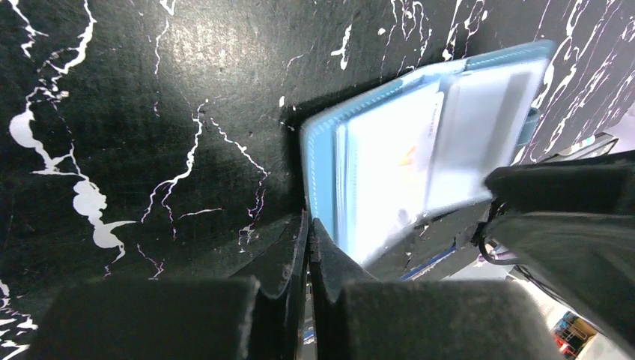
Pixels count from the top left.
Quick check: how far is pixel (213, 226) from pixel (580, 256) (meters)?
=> 0.146 metres
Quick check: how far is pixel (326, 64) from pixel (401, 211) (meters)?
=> 0.101 metres
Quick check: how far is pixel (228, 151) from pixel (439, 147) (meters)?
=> 0.113 metres
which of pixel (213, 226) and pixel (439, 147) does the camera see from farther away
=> Pixel (439, 147)
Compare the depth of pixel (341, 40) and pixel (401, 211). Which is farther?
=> Pixel (401, 211)
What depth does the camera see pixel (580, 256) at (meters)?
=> 0.124 metres
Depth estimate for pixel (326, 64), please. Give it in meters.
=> 0.122 metres
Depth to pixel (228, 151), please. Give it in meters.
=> 0.118 metres
